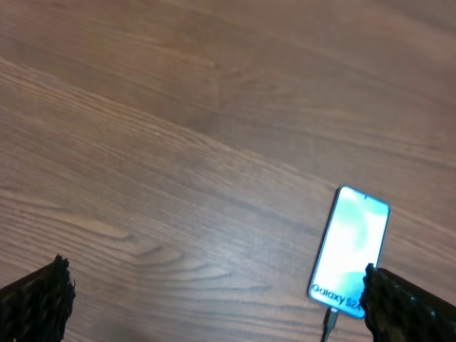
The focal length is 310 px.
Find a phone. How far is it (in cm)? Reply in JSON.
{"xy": [353, 238], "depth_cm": 40.6}
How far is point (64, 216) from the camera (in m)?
0.383
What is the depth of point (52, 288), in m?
0.085
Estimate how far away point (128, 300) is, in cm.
36.1
